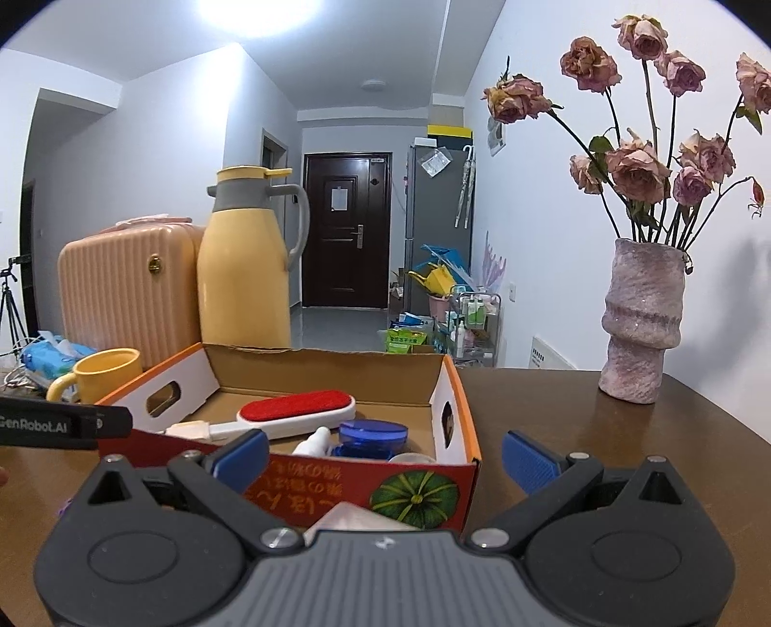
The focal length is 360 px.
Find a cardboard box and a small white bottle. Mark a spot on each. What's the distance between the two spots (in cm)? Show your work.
Cardboard box: at (207, 382), depth ~ 43.3 cm
Small white bottle: at (461, 327), depth ~ 201.8 cm
Offset across the image ~ 68.5 cm
Depth offset = 201.8 - 43.3 = 158.5 cm
Distance = sqrt(offset across the image**2 + depth offset**2) = sqrt(68.5**2 + 158.5**2) = 172.7 cm
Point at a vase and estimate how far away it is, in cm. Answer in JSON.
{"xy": [644, 301], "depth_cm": 40.4}
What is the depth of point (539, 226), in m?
1.403
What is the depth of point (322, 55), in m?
2.421
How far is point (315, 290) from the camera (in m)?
4.658
